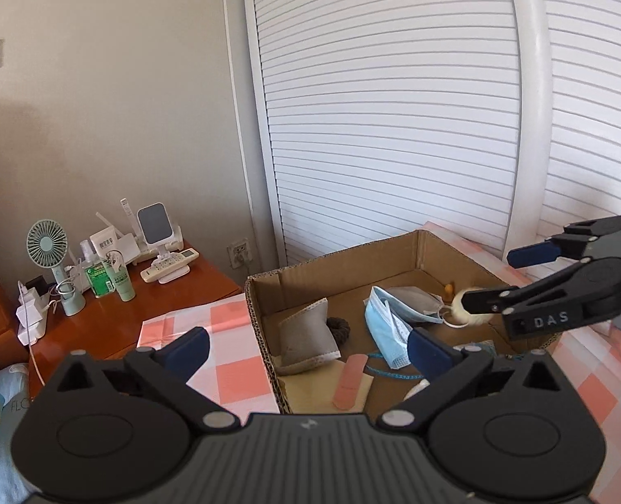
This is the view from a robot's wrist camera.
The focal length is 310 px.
### I want the one farther from the camera, the open cardboard box near (336, 265) or the plaster near (348, 382).
The open cardboard box.

### I want the one farther from the camera, the small fan near (50, 245) or the spot at pixel (79, 236).
The spot at pixel (79, 236).

### I want the one farther from the camera, the grey pouch near (307, 339) or the slatted white door near (393, 126).
The slatted white door.

### I want the one farther from the camera, the spot at pixel (122, 353) or the wooden nightstand near (107, 310).
The wooden nightstand near (107, 310).

